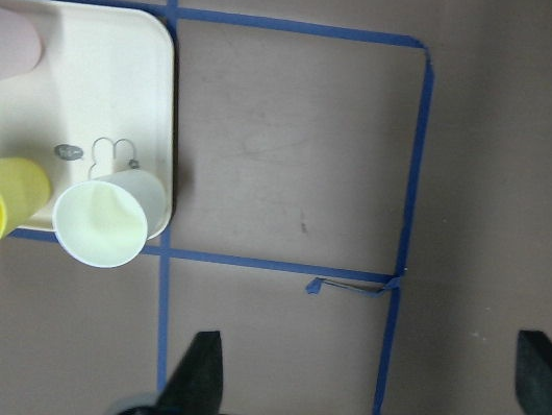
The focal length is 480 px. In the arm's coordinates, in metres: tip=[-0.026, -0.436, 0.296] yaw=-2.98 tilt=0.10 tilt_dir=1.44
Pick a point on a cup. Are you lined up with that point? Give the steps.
Cup: pixel (107, 216)
Going straight down, the gripper lands at: (359, 157)
Offset right in the image ≈ -0.247 m
Offset up in the image ≈ -0.050 m
Image right, in the arm's axes = (cos(yaw), sin(yaw)) = (cos(-2.98), sin(-2.98)) = (-0.987, -0.161)
Image up, in the arm's axes = (-sin(yaw), cos(yaw)) = (0.161, -0.987)
Move = offset right × image right + offset up × image up = -0.247 × (-0.987, -0.161) + (-0.050) × (0.161, -0.987) = (0.236, 0.089) m
Target = tip + move = (-0.026, -0.436) + (0.236, 0.089) = (0.210, -0.347) m
Length of the move = √(0.236² + 0.089²) = 0.252 m
Lined up (within 0.02 m)? 0.252 ≥ 0.02, so no
